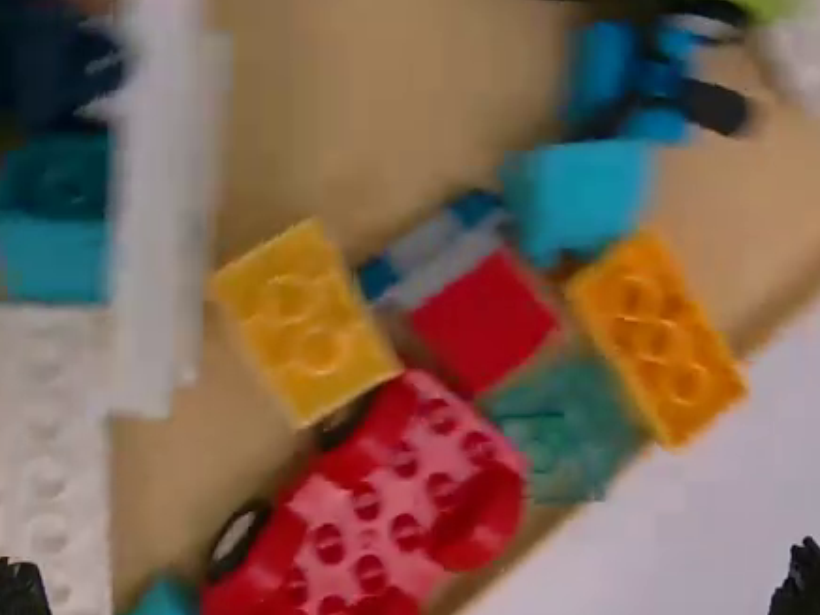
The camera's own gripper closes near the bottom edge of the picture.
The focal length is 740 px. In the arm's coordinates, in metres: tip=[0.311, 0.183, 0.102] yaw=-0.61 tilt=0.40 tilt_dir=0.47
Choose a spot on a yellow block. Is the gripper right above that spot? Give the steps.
Yellow block: pixel (305, 320)
Spot straight below the gripper: (324, 423)
Offset right in the picture ≈ -0.005 m
Offset up in the picture ≈ 0.028 m
Picture right, in the arm's axes = (cos(yaw), sin(yaw)) = (cos(-0.61), sin(-0.61)) = (0.820, -0.573)
Picture up, in the arm's axes = (-sin(yaw), cos(yaw)) = (0.573, 0.820)
Move = offset right · picture right + offset up · picture up = -0.005 · (0.820, -0.573) + 0.028 · (0.573, 0.820) = (0.012, 0.026) m
Goal = tip + move = (0.311, 0.183) + (0.012, 0.026) = (0.323, 0.209) m
Length of the move = √(0.012² + 0.026²) = 0.029 m
Lined up (within 0.02 m)? 0.029 ≥ 0.02, so no
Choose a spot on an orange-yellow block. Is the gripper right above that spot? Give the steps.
Orange-yellow block: pixel (659, 337)
Spot straight below the gripper: (324, 423)
Offset right in the picture ≈ 0.101 m
Offset up in the picture ≈ 0.020 m
Picture right, in the arm's axes = (cos(yaw), sin(yaw)) = (cos(-0.61), sin(-0.61)) = (0.820, -0.573)
Picture up, in the arm's axes = (-sin(yaw), cos(yaw)) = (0.573, 0.820)
Move = offset right · picture right + offset up · picture up = 0.101 · (0.820, -0.573) + 0.020 · (0.573, 0.820) = (0.094, -0.041) m
Goal = tip + move = (0.311, 0.183) + (0.094, -0.041) = (0.405, 0.142) m
Length of the move = √(0.094² + (-0.041)²) = 0.103 m
Lined up (within 0.02 m)? 0.103 ≥ 0.02, so no
